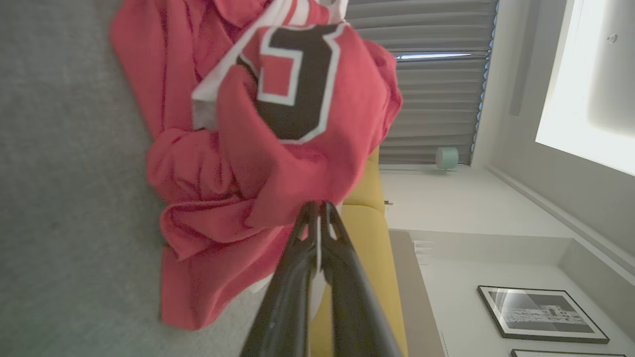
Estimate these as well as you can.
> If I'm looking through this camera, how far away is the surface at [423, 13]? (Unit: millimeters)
About 2934 mm
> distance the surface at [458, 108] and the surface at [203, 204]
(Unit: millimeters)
About 3901 mm
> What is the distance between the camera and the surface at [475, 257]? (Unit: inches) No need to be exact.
About 79 in
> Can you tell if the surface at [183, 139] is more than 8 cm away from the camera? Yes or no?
Yes
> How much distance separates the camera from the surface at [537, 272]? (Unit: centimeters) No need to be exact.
About 185 cm
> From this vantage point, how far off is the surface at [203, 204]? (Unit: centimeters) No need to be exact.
About 12 cm
